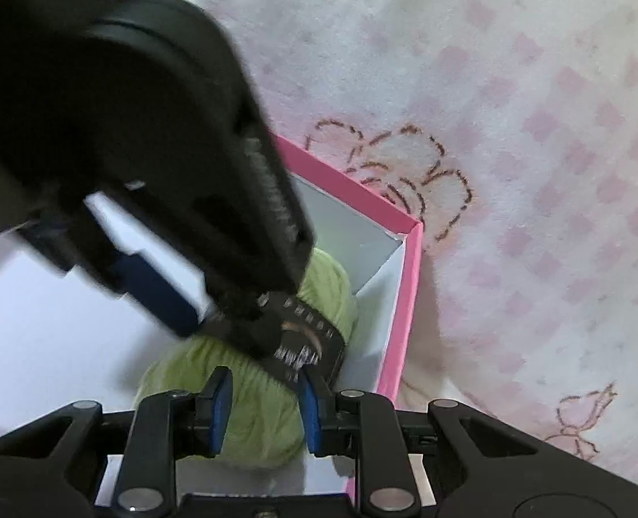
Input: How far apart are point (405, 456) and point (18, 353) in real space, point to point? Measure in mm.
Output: Around 193 mm.
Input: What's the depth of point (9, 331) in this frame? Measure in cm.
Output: I'd say 17.4 cm.
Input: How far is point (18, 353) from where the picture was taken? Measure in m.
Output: 0.170 m, roughly.
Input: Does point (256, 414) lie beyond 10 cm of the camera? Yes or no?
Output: Yes.
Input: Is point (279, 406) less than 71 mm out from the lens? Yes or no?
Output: No.
